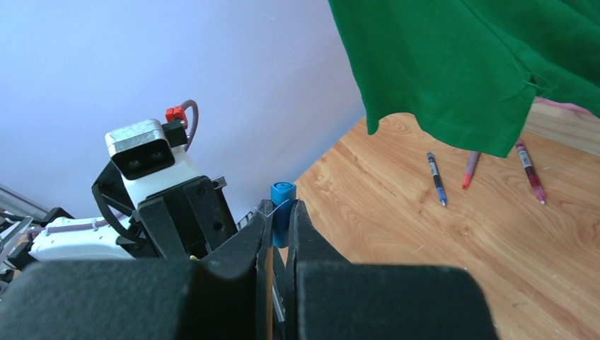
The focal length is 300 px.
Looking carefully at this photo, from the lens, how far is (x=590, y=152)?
37.8 cm

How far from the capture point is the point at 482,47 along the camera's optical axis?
222mm

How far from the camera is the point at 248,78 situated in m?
0.691

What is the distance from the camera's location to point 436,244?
435mm

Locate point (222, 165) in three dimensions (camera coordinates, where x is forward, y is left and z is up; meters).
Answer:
(0.756, 0.185, 0.007)

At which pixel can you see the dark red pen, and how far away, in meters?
(528, 164), 0.414 meters

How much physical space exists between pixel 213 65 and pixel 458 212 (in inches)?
21.75

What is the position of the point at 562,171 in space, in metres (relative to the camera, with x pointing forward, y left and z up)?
(0.386, -0.340, -0.005)

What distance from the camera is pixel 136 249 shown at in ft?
1.174

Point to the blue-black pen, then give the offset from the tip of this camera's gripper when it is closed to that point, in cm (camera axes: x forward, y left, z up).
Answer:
(436,178), offset (35.0, -23.5, 0.2)

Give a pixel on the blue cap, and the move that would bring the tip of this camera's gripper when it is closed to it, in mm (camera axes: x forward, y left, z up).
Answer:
[282,202], offset (-14, 1, 4)

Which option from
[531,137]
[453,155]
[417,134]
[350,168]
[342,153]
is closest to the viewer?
[531,137]

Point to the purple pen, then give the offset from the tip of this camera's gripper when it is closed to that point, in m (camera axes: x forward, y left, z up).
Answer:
(469, 170), offset (0.319, -0.272, 0.016)

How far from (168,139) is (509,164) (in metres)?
0.456

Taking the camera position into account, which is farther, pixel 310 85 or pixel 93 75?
pixel 310 85

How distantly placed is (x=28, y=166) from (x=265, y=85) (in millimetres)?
535

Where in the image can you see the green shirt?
(460,64)

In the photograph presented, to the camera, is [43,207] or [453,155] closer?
[453,155]

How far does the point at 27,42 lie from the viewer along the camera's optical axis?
1.826ft

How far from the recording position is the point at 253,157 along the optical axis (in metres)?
0.772

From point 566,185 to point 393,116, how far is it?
1.207 ft

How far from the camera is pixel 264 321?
75 millimetres
